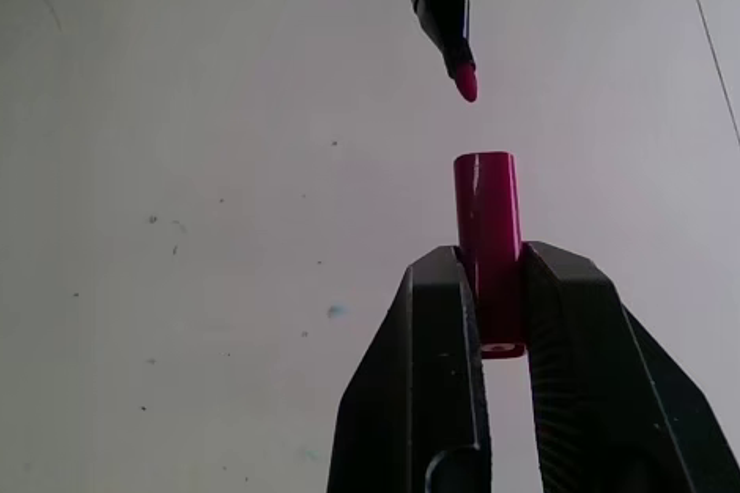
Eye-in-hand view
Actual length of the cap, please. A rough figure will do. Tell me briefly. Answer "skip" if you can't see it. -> My estimate is 33 mm.
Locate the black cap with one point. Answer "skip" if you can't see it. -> skip
